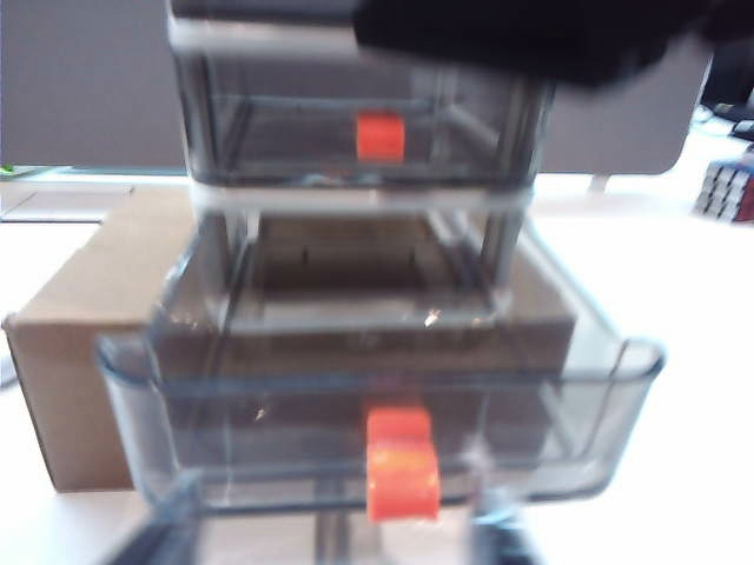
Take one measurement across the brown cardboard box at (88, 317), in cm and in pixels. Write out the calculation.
Real span ≈ 14.5 cm
Opposite edges: (52, 479), (112, 212)
Apparent span = √((112 − 52)² + (479 − 212)²) = 274 px
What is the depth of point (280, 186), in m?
0.20
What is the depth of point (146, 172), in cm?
63.5
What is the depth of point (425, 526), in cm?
24.1
